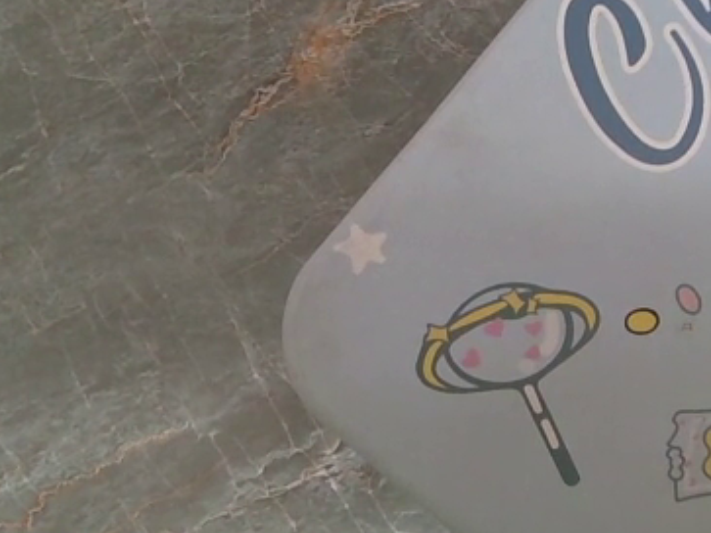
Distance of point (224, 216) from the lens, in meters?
0.172

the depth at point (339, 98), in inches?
6.8

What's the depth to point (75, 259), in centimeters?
17.5

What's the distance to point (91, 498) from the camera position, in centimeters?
17.2

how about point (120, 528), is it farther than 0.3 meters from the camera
Nope

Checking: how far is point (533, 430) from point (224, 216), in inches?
4.0

